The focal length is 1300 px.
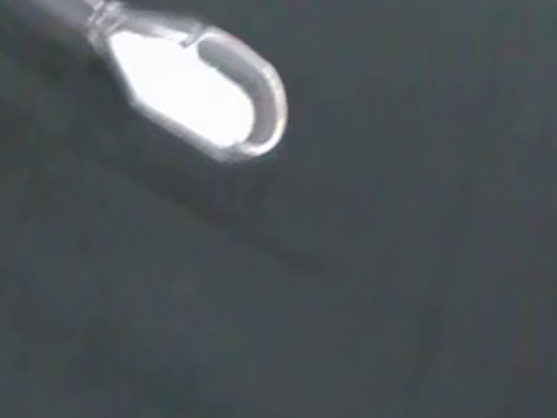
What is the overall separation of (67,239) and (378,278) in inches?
4.73

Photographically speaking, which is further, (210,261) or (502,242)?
(502,242)

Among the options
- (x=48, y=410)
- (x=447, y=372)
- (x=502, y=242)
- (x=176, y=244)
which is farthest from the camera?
(x=502, y=242)

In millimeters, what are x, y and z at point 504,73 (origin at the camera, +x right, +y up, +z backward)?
(89, 53, -530)

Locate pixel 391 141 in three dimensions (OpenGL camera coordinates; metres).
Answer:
(0.042, 0.025, -0.489)

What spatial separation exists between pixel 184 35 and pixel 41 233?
0.084 meters

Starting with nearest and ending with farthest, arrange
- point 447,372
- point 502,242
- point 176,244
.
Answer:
point 176,244, point 447,372, point 502,242

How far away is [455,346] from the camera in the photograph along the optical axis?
47.7 cm

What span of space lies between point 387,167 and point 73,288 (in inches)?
5.44

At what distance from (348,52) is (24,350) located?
0.176 metres

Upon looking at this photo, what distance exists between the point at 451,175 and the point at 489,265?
37 millimetres

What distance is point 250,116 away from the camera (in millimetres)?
445

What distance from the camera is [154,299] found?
416 millimetres

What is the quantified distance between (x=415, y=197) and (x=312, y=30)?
72mm

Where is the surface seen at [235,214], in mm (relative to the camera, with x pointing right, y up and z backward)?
(-14, -2, -442)

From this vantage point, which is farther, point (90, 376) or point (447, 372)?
point (447, 372)

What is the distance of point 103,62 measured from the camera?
1.414ft

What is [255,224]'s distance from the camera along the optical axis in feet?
1.460

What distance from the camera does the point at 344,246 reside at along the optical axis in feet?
1.519

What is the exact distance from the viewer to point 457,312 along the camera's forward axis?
482mm

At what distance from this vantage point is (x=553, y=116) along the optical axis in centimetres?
53.8

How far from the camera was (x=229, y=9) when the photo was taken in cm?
46.6

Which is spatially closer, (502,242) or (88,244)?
(88,244)
